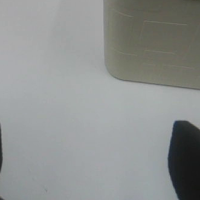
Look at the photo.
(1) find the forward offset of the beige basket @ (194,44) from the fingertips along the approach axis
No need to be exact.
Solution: 23 cm
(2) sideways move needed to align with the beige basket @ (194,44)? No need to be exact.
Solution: 13 cm to the right
